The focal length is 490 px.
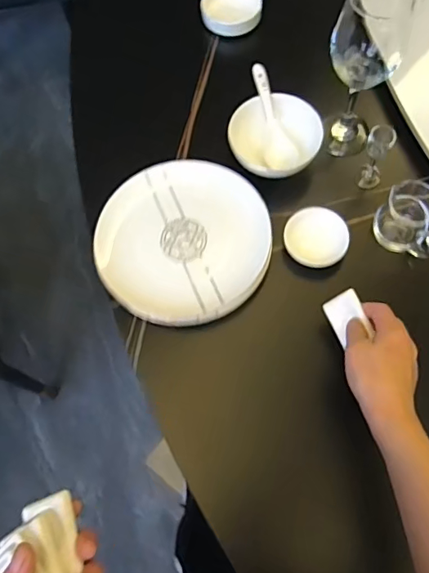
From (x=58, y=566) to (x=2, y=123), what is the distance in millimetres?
1609

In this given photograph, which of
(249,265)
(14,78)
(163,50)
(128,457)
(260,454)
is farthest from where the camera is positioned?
(14,78)

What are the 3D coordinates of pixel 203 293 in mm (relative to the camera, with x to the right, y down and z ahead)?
(-12, 8, 551)

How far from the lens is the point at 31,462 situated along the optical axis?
1.27 m

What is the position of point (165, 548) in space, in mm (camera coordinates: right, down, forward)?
(-116, 627, 1179)

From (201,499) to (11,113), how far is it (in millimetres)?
1392

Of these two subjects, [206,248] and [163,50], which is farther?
[163,50]

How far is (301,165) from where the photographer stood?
595 millimetres

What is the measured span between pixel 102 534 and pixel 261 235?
0.94 meters

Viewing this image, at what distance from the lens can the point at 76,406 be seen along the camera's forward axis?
1.28m

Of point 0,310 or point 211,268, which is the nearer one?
point 211,268

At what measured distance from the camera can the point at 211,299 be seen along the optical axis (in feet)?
1.77

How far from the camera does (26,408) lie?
1302 mm

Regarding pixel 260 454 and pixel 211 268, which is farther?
pixel 260 454

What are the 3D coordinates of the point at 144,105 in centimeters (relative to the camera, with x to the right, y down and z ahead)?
(-10.5, -27.3, 74.1)

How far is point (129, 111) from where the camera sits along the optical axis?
0.73 m

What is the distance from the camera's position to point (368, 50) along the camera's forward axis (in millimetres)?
525

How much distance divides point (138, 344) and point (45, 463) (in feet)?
2.85

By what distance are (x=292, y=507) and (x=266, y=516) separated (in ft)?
0.15

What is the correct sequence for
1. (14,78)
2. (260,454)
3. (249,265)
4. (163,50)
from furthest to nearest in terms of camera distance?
(14,78) > (260,454) > (163,50) > (249,265)

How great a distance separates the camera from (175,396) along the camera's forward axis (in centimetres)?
82.0

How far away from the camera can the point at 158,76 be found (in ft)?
2.41

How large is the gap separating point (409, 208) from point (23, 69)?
4.891 ft
